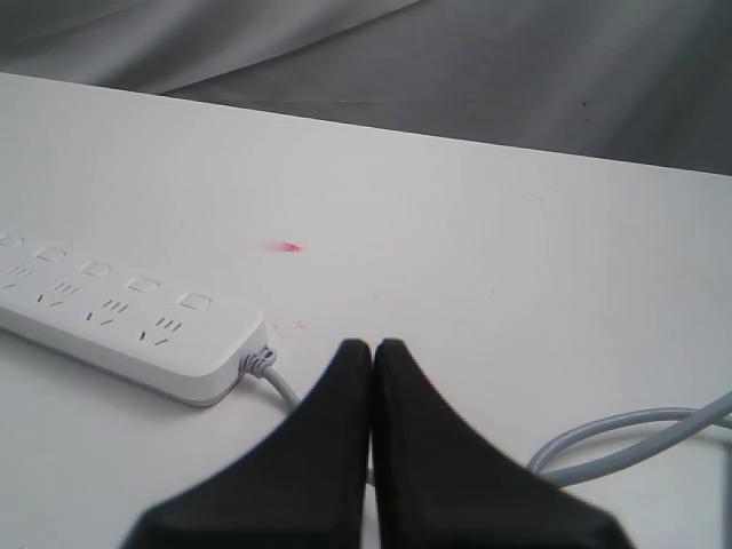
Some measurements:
How far is the surface at (458, 239) from me, looking through this camera in cm? -> 50.1 centimetres
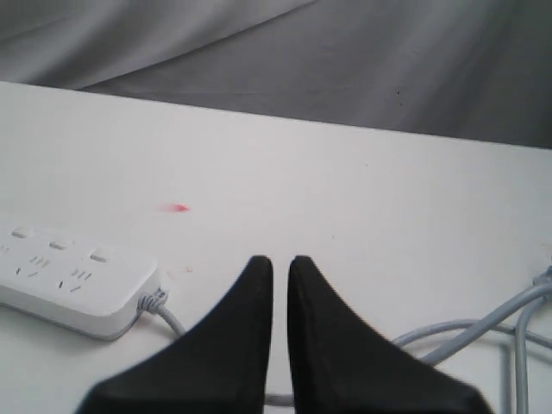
How far is the surface at (272, 145) from me, looking through this camera in cm? -> 62.5 centimetres
